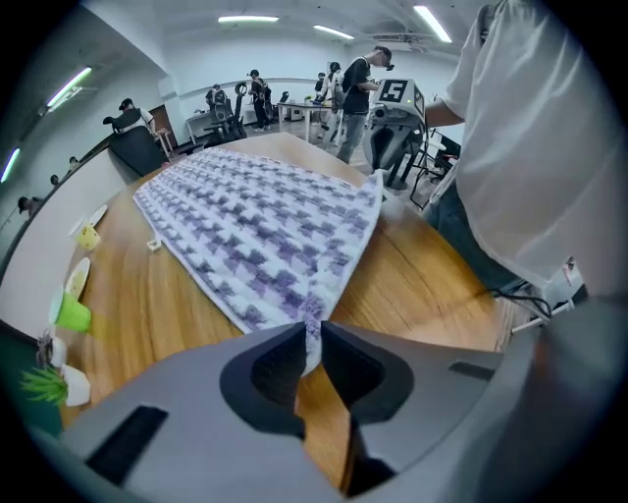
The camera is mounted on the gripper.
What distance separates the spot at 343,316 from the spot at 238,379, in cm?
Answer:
13.7 cm
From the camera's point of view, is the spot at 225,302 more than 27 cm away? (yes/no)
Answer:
No
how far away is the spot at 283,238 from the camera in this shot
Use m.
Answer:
0.209 m
